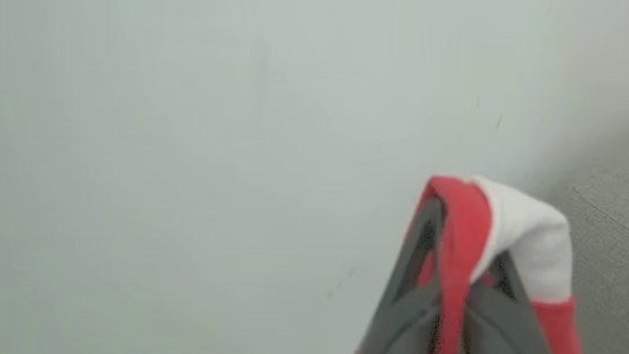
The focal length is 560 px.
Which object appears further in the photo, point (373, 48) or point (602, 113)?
point (602, 113)

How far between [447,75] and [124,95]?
317 millimetres

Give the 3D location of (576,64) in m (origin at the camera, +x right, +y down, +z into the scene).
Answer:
(0.333, -0.147, 0.670)

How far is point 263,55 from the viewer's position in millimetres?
520

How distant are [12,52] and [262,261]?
0.285 metres

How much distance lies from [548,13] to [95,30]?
466 millimetres

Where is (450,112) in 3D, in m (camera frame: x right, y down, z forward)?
(0.153, -0.074, 0.625)

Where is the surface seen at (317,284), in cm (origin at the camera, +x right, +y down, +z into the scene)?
(0.4, 12.3, 65.2)

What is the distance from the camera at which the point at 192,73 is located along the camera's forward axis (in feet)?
1.653

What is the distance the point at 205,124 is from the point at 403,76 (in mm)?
202

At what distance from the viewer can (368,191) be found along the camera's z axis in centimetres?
62.4

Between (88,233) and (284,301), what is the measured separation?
0.215m

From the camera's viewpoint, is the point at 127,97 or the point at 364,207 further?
the point at 364,207

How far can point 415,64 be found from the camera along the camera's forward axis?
22.90 inches

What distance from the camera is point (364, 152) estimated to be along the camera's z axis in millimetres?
601

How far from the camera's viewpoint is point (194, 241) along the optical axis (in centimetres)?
56.8

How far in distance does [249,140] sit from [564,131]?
42.7 cm

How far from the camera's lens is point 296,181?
58.5 cm

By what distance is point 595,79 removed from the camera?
0.694 metres

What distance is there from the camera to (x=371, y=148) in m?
0.602
